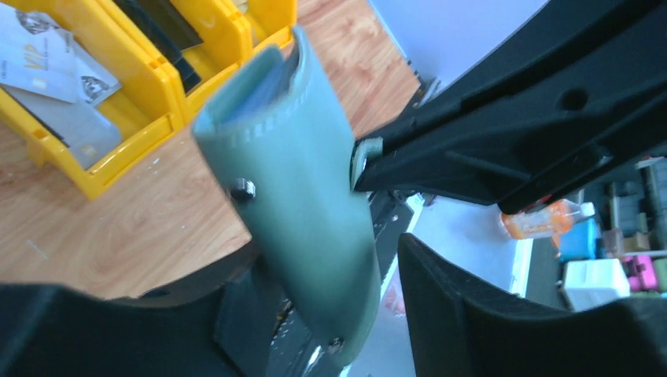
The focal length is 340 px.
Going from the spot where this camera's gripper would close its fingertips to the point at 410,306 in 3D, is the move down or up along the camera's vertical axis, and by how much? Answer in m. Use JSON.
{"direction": "down", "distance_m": 0.022}

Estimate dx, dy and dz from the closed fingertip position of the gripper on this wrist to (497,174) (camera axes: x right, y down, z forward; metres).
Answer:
(0.074, -0.027, 0.008)

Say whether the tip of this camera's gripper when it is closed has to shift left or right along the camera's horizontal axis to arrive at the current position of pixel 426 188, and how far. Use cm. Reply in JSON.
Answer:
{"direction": "right", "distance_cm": 3.9}

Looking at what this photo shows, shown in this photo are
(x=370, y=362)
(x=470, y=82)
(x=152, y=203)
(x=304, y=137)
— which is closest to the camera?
(x=304, y=137)

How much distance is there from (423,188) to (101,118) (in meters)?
0.32

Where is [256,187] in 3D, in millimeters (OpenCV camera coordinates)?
(-20, -1, 81)

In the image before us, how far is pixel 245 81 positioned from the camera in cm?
9.6

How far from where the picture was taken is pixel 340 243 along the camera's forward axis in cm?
11.4

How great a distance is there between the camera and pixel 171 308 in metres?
0.06

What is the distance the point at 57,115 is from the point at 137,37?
0.329 feet

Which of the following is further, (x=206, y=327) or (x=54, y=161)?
(x=54, y=161)

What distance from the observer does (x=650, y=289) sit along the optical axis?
346.9 cm

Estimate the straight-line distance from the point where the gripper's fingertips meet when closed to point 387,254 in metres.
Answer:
0.45

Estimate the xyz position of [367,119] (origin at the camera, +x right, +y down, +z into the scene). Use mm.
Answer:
(53, -135, 636)

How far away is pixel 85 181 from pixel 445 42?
0.78 meters

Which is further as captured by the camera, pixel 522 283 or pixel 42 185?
pixel 522 283

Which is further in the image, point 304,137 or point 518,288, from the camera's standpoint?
point 518,288

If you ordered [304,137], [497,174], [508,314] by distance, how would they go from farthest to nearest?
[497,174] → [304,137] → [508,314]

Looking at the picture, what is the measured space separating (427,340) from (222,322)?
0.187 ft

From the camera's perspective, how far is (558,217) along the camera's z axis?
2.659 ft

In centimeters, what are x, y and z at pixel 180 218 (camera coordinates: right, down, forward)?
(-17.7, 3.0, 37.7)

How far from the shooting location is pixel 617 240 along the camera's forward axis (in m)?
3.88

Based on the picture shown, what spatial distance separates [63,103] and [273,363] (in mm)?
351

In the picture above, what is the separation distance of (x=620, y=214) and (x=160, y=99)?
533.2 centimetres

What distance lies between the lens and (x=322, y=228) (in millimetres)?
103

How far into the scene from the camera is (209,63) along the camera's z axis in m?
0.44

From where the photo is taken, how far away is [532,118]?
0.384 feet
